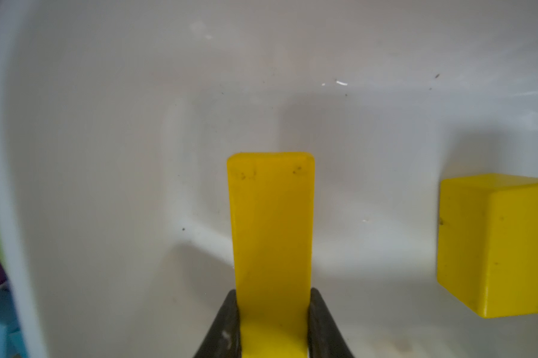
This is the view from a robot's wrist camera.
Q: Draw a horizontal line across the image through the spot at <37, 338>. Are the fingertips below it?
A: no
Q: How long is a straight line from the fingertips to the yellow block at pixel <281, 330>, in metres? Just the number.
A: 0.019
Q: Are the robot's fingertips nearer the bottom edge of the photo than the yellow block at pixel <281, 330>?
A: no
